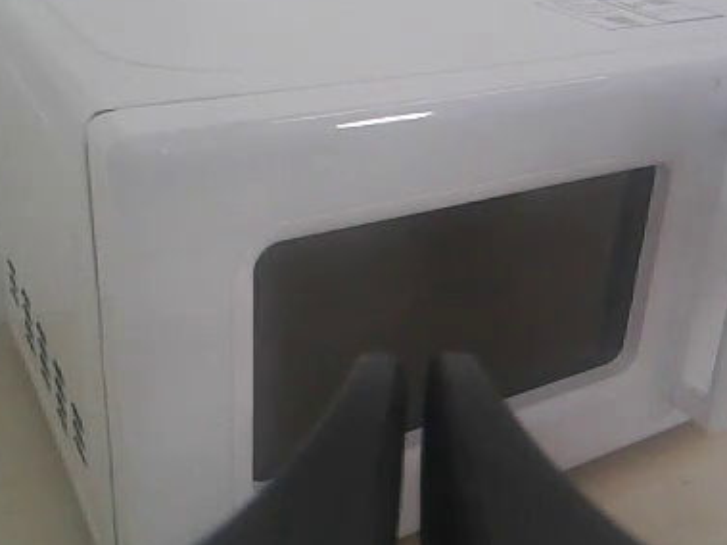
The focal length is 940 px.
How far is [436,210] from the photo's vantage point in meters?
0.40

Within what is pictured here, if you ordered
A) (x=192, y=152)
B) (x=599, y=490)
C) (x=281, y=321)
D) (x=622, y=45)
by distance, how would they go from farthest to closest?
1. (x=599, y=490)
2. (x=622, y=45)
3. (x=281, y=321)
4. (x=192, y=152)

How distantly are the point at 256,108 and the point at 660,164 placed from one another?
211 mm

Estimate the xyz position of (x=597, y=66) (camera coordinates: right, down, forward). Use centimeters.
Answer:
(10.7, -9.4, 41.9)

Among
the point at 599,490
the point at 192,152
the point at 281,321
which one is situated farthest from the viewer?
the point at 599,490

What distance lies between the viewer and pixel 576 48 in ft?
1.46

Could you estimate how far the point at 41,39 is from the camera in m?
0.41

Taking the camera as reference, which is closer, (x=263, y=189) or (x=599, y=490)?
(x=263, y=189)

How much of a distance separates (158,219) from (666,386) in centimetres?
33.6

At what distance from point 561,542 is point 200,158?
280mm

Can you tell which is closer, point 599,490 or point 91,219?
point 91,219

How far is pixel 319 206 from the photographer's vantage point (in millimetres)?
367

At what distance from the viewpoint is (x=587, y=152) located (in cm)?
42.3

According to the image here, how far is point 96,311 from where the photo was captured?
1.231 feet

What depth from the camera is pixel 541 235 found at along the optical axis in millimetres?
441

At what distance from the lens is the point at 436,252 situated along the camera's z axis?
41.3 centimetres

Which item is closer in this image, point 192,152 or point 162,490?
point 192,152

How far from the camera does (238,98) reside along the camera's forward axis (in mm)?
359

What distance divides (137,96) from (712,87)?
27.0 centimetres

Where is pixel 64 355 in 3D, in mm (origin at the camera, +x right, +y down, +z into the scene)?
(-140, 38, 460)

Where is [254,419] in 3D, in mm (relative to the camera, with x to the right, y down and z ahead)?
(-45, 61, 404)

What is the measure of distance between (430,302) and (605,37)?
0.17 m

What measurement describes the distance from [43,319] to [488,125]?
25.4cm
